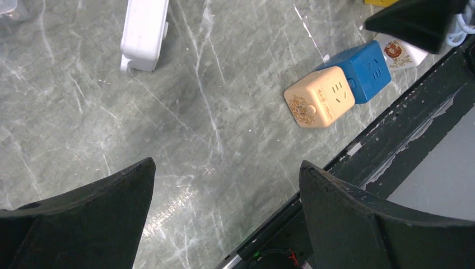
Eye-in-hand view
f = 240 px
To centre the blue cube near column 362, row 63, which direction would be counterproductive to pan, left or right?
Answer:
left
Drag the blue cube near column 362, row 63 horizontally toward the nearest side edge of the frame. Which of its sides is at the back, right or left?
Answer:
left
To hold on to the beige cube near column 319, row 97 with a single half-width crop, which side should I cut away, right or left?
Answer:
left
